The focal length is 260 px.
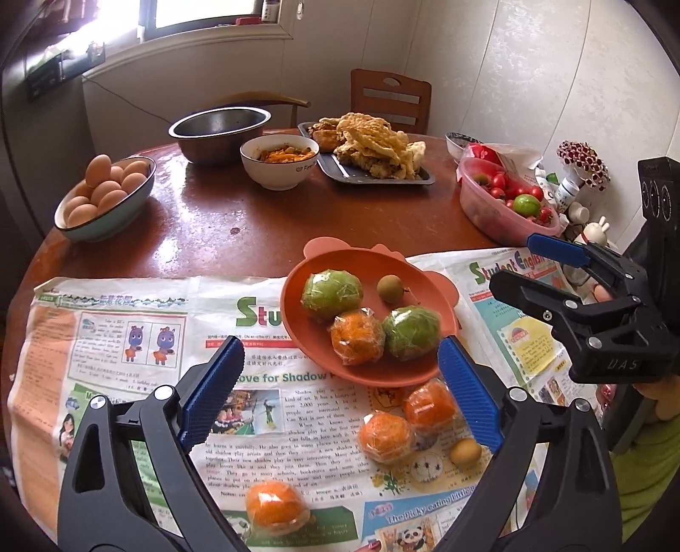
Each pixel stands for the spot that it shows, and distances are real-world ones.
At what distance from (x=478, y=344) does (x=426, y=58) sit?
133.5 cm

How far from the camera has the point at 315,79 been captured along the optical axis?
3.141ft

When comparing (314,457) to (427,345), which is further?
(427,345)

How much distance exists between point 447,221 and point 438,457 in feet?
1.069

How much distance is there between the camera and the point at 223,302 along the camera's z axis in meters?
0.223

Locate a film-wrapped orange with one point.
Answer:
(387,431)

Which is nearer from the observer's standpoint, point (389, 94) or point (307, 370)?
point (307, 370)

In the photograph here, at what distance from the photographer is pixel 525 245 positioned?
1.112 ft

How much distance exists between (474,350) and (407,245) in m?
0.154

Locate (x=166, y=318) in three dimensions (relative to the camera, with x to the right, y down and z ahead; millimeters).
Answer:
(-160, 43, 202)

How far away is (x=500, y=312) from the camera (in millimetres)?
270

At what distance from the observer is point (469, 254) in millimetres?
317

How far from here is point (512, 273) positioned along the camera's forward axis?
0.380 feet

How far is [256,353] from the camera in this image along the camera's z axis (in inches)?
7.86

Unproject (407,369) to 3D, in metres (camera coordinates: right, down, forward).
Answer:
(0.055, 0.079, 0.198)

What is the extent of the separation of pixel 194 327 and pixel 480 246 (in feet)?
1.238

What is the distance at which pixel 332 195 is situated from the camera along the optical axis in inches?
14.67

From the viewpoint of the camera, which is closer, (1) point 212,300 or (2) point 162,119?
(1) point 212,300
